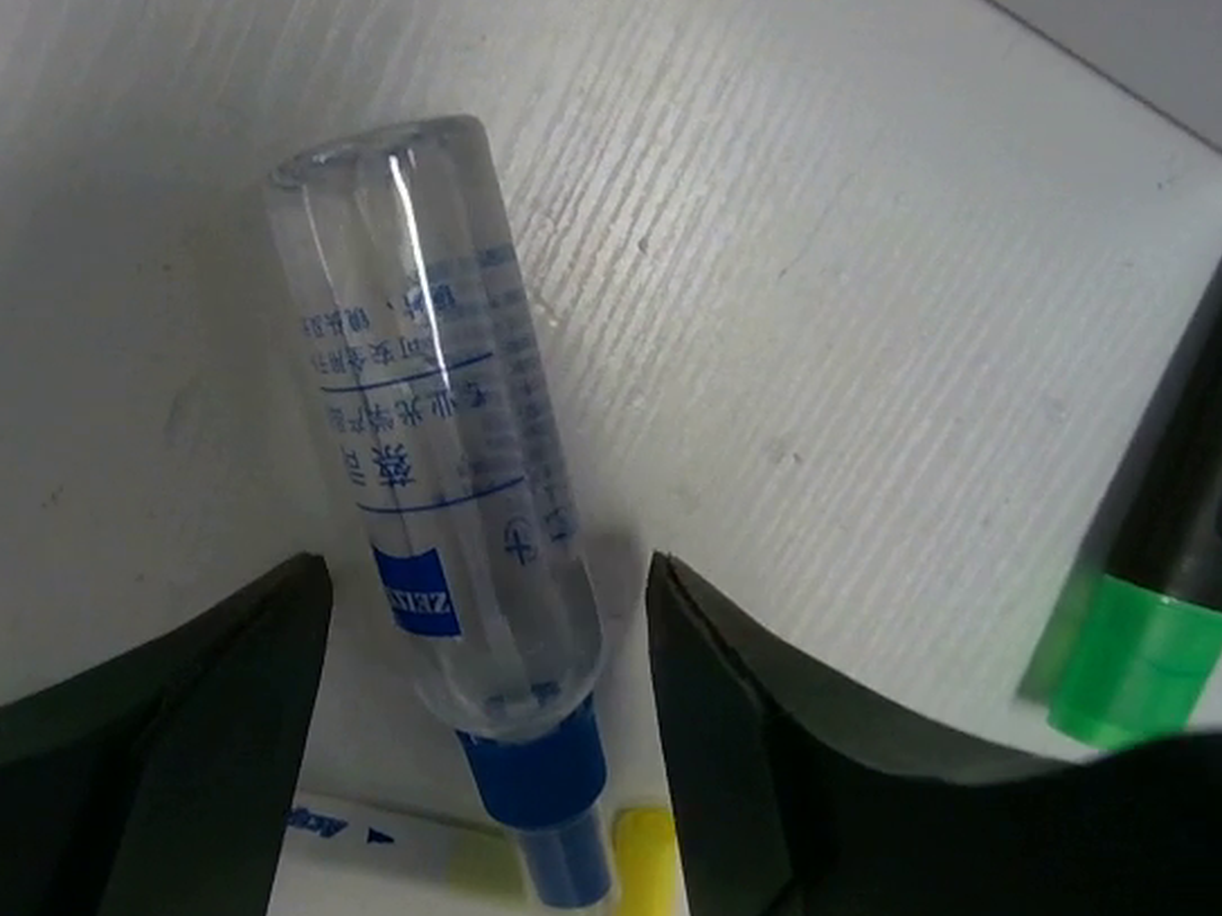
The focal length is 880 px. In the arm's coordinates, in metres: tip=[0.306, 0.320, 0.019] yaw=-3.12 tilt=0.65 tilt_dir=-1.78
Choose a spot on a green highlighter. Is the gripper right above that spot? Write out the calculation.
Green highlighter: at (1164, 608)
Where the gripper would land: (485, 572)
Gap right in the image ≈ 0.122 m
Gap up in the image ≈ -0.010 m
Image right, in the arm's axes = (cos(yaw), sin(yaw)) = (cos(-3.12), sin(-3.12)) = (-1.000, -0.022)
Image up, in the arm's axes = (-sin(yaw), cos(yaw)) = (0.022, -1.000)
Move = gap right × image right + gap up × image up = 0.122 × (-1.000, -0.022) + (-0.010) × (0.022, -1.000) = (-0.122, 0.007) m
New position = tip + move = (0.306, 0.320) + (-0.122, 0.007) = (0.184, 0.327) m
Distance to move = √((-0.122)² + 0.007²) = 0.122 m
Lined up (within 0.02 m)? 0.122 ≥ 0.02, so no
